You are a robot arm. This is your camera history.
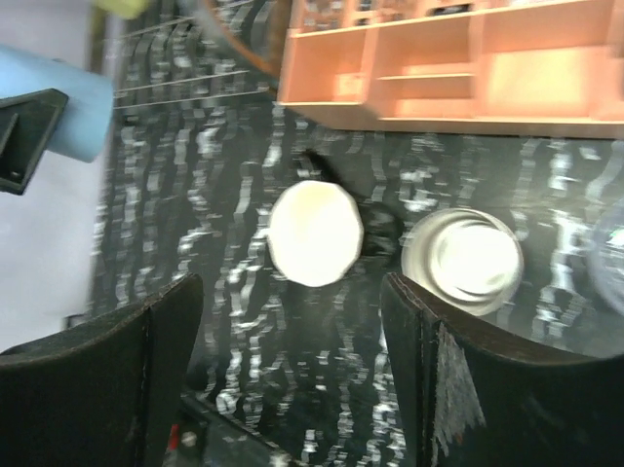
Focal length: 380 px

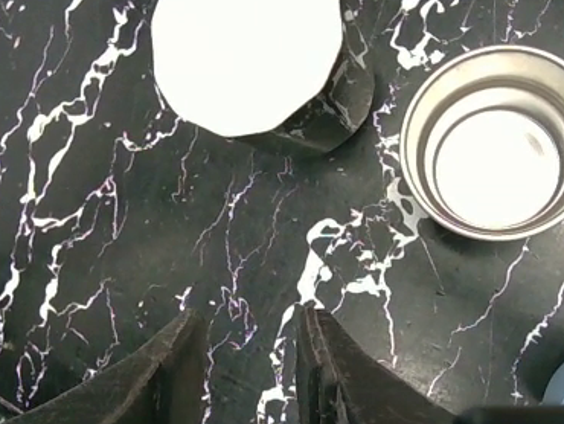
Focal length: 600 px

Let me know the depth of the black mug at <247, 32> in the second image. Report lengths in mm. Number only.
245
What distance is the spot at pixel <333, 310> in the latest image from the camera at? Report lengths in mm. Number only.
340
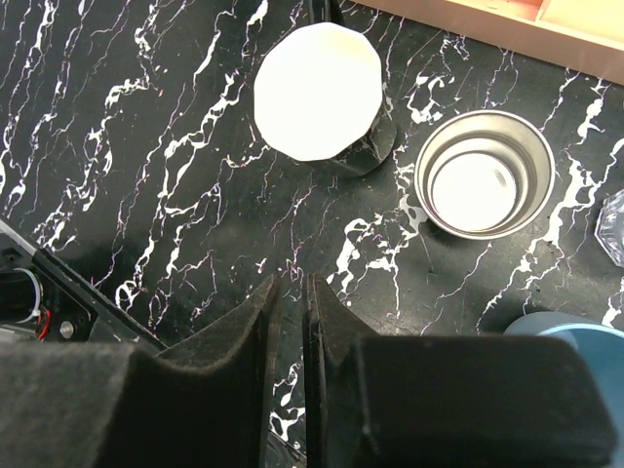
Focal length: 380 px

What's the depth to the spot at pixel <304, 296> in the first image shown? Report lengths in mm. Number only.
440
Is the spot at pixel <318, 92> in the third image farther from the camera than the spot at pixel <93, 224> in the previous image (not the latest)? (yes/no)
No
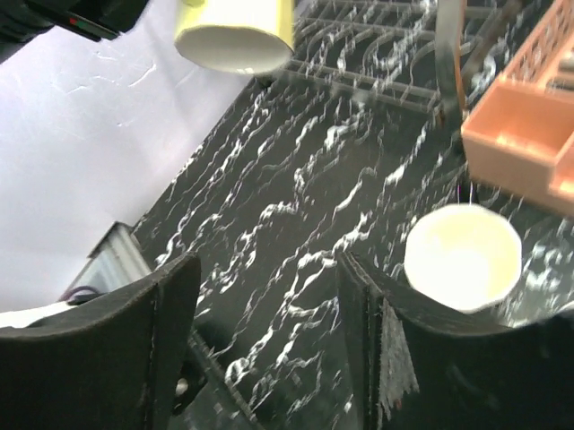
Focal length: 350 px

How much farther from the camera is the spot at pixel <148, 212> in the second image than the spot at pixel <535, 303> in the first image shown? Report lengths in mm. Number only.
68
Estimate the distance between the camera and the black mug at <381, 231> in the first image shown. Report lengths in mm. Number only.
385
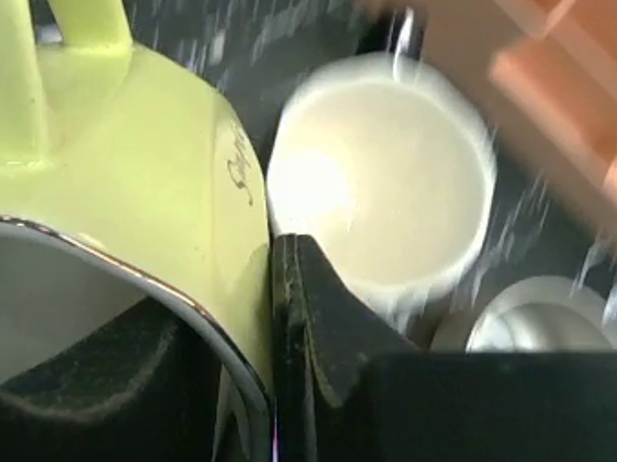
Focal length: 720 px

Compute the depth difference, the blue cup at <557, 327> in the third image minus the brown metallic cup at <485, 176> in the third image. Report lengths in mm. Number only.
-102
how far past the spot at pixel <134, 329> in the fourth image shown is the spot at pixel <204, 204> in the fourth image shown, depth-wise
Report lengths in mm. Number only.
532
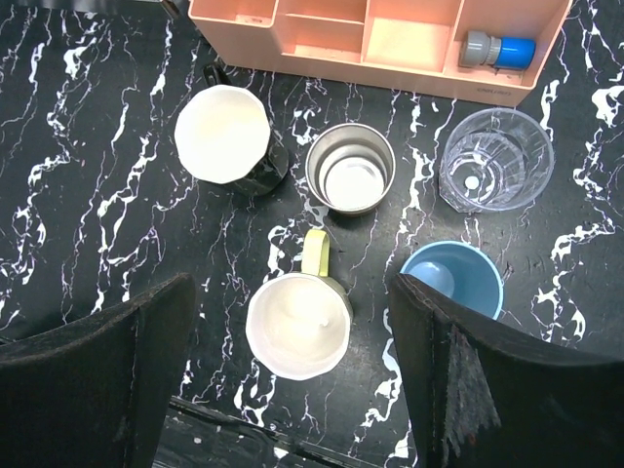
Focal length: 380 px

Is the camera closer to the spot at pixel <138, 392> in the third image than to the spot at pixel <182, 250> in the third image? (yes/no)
Yes
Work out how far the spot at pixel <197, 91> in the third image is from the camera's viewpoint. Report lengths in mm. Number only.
393
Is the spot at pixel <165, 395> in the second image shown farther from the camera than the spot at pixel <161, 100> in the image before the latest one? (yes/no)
No
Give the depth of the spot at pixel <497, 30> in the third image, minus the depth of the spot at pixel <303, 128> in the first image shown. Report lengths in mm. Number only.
-167
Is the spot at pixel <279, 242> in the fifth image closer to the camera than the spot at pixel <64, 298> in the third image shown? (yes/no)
Yes
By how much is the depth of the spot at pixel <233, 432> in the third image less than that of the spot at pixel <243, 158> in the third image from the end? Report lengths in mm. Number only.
546
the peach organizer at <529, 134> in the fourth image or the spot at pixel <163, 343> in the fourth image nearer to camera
spot at pixel <163, 343> in the fourth image
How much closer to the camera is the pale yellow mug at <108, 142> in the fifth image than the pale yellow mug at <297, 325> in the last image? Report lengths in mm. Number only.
222
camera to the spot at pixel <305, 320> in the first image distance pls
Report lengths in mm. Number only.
439
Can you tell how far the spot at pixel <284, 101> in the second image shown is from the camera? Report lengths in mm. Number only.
235
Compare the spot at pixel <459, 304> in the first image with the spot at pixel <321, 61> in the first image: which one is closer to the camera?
spot at pixel <459, 304> in the first image
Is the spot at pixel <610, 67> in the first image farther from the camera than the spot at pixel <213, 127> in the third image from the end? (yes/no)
No
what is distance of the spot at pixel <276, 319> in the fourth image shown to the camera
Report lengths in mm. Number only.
455
